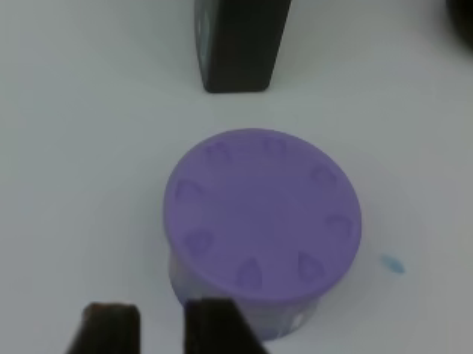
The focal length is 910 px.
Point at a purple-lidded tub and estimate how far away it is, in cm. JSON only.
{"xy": [261, 210], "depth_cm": 35.1}
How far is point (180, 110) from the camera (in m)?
0.443
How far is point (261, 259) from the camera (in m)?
0.340
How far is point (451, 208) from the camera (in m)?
0.415
